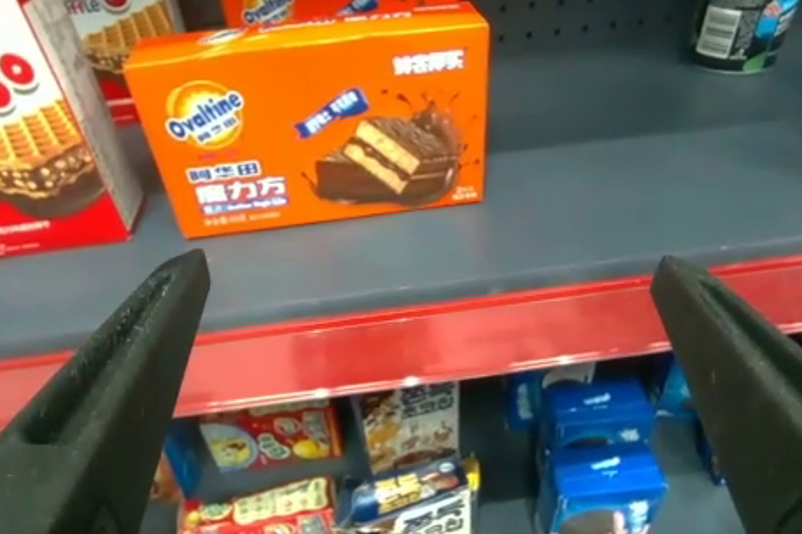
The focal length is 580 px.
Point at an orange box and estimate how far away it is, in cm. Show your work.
Pixel: (312, 119)
Opposite edges: (150, 140), (486, 102)
Span in pixels = sqrt((486 - 150)**2 + (140 - 102)**2) = 338 px
Real span ~ 17.0 cm
Depth = focal length * real span / span in pixels = 580 * 17.0 / 338 = 29.2 cm
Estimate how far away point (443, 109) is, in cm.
29.4
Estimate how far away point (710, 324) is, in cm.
10.5
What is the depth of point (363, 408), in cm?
57.0
